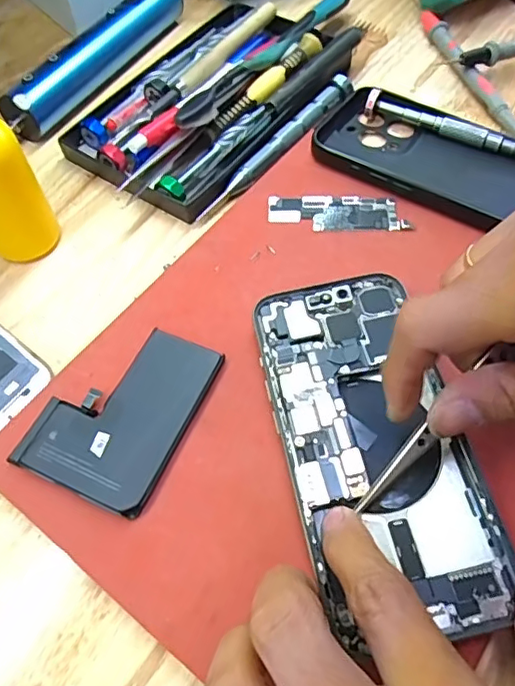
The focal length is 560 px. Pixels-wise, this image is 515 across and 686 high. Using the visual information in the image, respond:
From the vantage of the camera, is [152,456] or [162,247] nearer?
[152,456]

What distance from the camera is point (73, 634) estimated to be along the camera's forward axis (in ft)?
0.669

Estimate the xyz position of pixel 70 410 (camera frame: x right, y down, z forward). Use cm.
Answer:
(-7.7, 2.8, 23.4)

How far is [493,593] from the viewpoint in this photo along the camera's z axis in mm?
191

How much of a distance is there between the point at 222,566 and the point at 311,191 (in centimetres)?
19.4

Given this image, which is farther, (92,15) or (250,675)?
(92,15)

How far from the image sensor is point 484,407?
192 mm

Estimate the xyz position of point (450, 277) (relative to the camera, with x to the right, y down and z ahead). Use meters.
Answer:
(0.075, -0.026, 0.217)

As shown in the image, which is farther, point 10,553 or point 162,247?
point 162,247

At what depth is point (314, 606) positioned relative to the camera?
0.151 m

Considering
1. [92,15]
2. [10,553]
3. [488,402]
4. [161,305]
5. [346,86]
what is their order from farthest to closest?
[92,15] → [346,86] → [161,305] → [10,553] → [488,402]

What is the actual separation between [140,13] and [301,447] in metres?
0.316

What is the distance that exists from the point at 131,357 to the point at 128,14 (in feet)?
0.809

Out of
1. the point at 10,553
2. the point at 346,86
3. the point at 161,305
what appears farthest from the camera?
the point at 346,86

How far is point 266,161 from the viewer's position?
31.1 centimetres

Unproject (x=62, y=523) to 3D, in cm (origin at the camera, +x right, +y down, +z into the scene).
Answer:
(-7.3, 6.8, 21.5)

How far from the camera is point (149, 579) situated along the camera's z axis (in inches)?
8.11

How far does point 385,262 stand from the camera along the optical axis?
0.276m

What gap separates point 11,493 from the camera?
223mm

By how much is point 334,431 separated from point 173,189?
15.5 cm

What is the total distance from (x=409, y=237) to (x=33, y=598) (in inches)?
8.99

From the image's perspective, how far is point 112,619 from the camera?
8.10 inches

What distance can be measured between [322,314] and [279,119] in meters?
0.140
